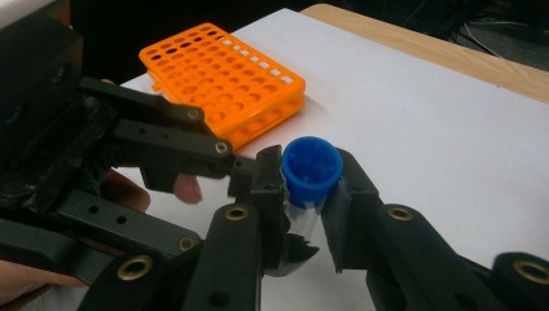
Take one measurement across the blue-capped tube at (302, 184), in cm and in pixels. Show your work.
Actual size ~ 1.5 cm
Edge pixels: (282, 174), (326, 196)
Size in the image = sqrt((326 - 282)**2 + (196 - 174)**2) = 49 px
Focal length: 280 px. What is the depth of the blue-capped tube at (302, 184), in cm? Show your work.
Depth = focal length * actual size / size in the image = 280 * 1.5 / 49 = 8.6 cm
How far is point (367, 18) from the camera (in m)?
0.528
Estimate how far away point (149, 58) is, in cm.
39.1
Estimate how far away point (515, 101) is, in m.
0.310
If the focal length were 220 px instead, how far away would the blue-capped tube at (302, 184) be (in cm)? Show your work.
Depth = focal length * actual size / size in the image = 220 * 1.5 / 49 = 6.7 cm
